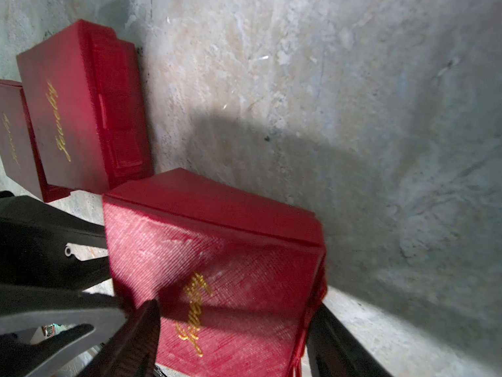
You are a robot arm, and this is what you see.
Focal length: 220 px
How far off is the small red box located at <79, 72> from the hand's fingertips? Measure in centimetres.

approx. 13.4 centimetres

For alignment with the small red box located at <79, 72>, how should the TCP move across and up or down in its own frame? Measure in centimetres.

left: 7.8 centimetres, then up: 8.6 centimetres

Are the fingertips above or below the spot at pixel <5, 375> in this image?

above

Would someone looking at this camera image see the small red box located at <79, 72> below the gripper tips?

no

